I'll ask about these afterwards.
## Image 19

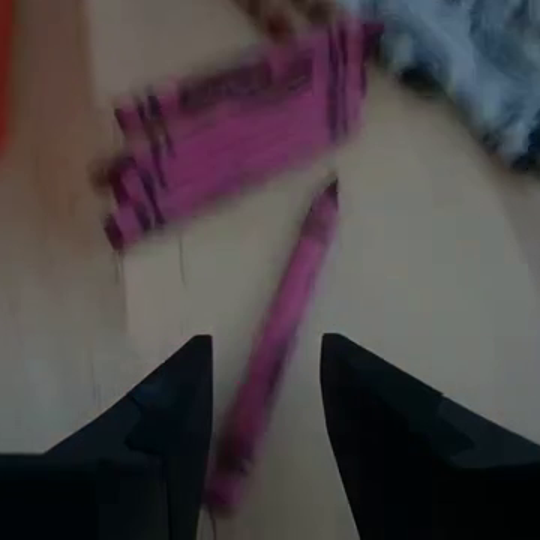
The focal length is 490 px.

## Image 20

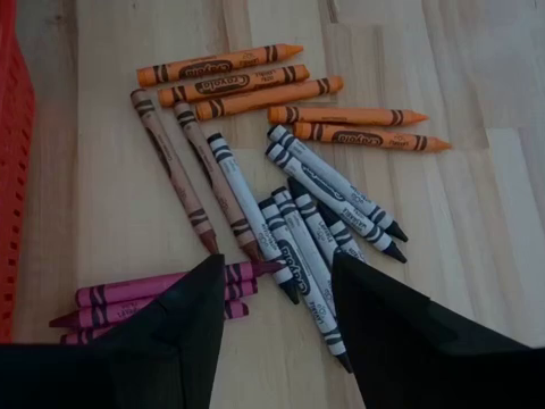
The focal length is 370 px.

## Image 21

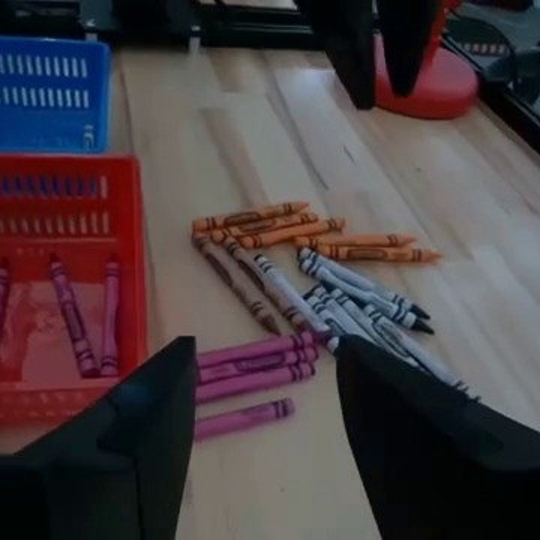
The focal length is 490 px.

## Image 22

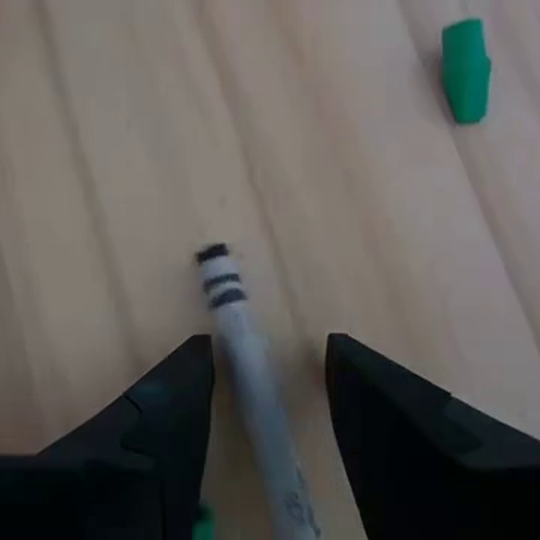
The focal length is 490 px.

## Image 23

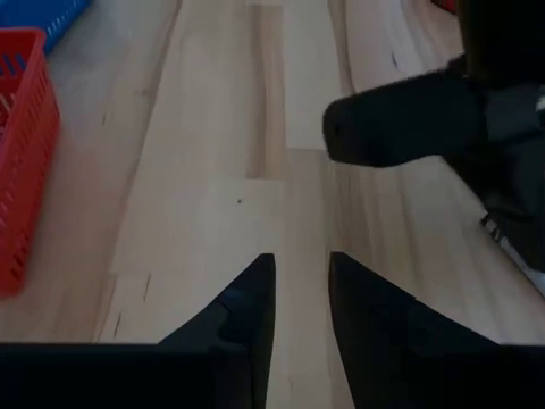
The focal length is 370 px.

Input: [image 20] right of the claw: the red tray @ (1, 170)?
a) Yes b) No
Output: b
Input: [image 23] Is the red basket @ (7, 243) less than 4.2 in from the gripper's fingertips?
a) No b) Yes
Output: a
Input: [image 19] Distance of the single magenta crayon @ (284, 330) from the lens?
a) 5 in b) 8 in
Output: a
